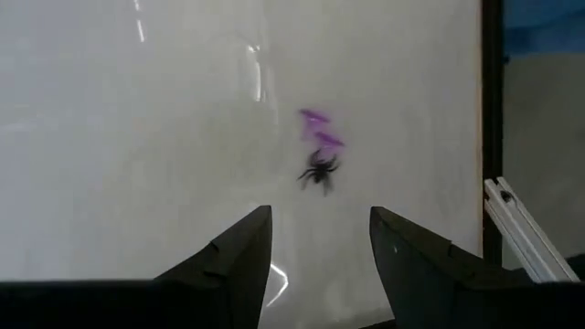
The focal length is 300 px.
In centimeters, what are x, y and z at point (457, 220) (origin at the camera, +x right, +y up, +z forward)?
(14.4, -4.7, 26.1)

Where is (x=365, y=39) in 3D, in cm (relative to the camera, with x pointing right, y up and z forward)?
(5.1, 9.3, 21.5)

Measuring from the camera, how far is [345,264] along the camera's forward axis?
24.5cm

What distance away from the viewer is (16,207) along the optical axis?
0.186 m

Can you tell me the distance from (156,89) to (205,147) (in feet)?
0.158

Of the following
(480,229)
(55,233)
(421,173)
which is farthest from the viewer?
(480,229)

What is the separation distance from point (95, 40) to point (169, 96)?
0.172ft

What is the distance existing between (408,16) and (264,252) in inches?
8.32

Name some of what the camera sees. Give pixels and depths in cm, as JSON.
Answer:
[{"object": "black spider", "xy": [318, 172], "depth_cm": 22.5}]

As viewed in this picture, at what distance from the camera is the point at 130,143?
194mm

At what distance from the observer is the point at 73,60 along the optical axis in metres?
0.179

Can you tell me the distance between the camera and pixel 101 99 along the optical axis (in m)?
0.186

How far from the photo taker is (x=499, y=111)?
25.0 cm

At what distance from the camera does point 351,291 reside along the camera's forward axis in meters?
0.251

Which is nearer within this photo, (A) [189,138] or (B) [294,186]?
(A) [189,138]

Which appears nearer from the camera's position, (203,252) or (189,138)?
(203,252)

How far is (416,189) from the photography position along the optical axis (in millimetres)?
247

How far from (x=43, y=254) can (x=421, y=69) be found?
299 millimetres
